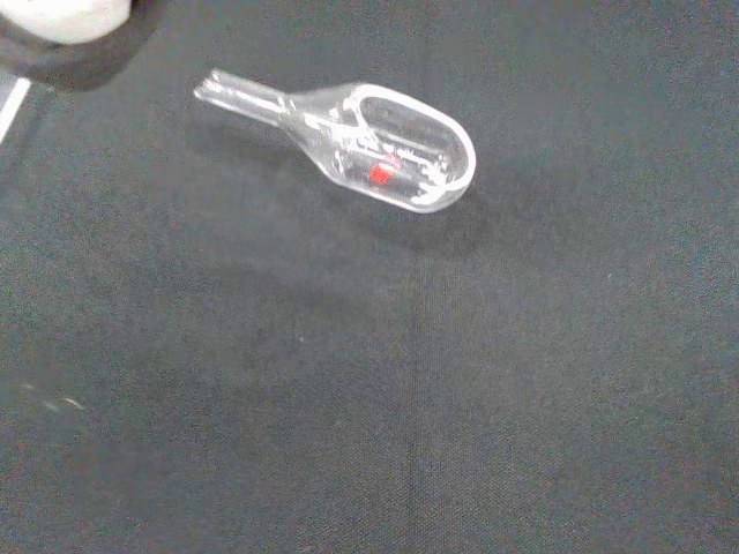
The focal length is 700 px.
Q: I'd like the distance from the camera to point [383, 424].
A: about 213mm
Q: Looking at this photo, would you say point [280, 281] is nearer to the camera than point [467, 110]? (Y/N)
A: Y
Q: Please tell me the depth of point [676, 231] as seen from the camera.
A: about 264mm
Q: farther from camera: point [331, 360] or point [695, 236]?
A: point [695, 236]
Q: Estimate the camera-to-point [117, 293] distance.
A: about 232mm
